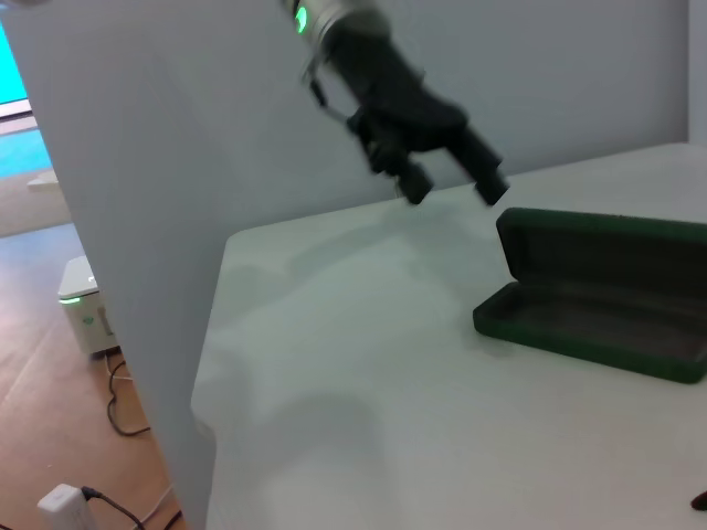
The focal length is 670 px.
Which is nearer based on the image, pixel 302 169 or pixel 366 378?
pixel 366 378

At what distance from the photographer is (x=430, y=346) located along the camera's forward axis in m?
0.474

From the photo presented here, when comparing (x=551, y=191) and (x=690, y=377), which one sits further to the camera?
(x=551, y=191)

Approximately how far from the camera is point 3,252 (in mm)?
3017

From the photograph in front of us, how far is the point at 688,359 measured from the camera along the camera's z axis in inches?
15.76

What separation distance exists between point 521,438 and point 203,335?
525mm

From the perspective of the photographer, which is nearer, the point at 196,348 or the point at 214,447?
the point at 214,447

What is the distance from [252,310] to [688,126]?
23.27 inches

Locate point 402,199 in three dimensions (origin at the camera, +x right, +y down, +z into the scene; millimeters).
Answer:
(48, -78, 768)

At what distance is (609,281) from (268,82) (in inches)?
16.14

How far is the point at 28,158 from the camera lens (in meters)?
3.416

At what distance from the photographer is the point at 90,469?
5.134ft

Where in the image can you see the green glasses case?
(597, 293)

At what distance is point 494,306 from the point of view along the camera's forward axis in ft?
1.619

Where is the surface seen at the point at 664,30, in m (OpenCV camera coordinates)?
(0.347, -0.271, 0.772)

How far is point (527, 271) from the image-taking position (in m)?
0.515

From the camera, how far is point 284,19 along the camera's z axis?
2.229 ft

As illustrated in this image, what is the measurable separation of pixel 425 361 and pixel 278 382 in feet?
0.333
